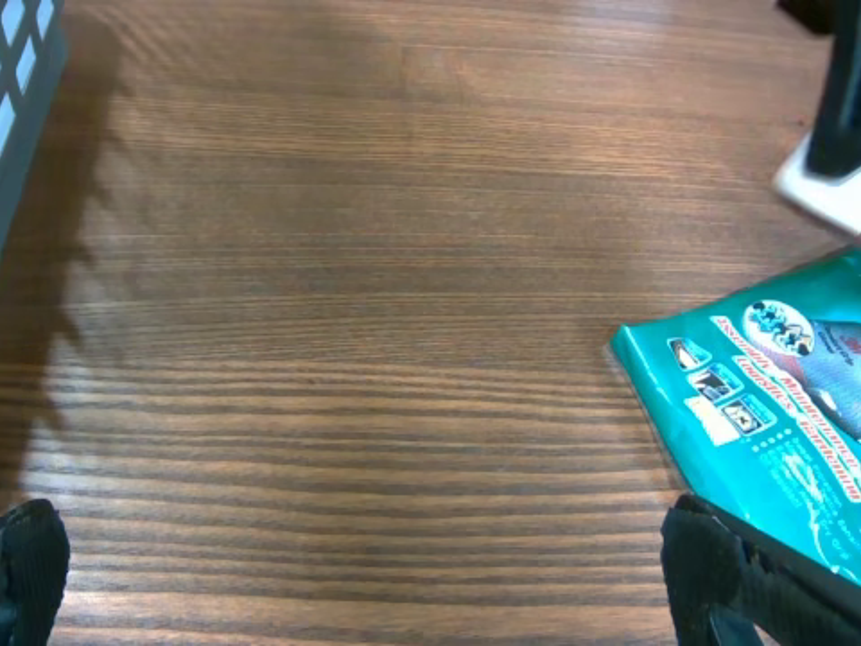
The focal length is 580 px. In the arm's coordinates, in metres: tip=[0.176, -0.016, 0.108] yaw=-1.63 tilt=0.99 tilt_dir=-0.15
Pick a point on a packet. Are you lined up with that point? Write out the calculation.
Packet: at (786, 377)
Spot straight below the gripper: (320, 598)
Gap right in the image ~ 0.200 m
Gap up in the image ~ 0.089 m
Image right, in the arm's axes = (cos(yaw), sin(yaw)) = (cos(-1.63), sin(-1.63)) = (-0.059, -0.998)
Image up, in the arm's axes = (-sin(yaw), cos(yaw)) = (0.998, -0.059)
Move = gap right * image right + gap up * image up = 0.200 * (-0.059, -0.998) + 0.089 * (0.998, -0.059) = (0.077, -0.205) m
Target = tip + move = (0.176, -0.016) + (0.077, -0.205) = (0.253, -0.221) m
Length of the move = sqrt(0.077**2 + (-0.205)**2) = 0.219 m
Lined up (within 0.02 m)? 0.219 >= 0.02, so no
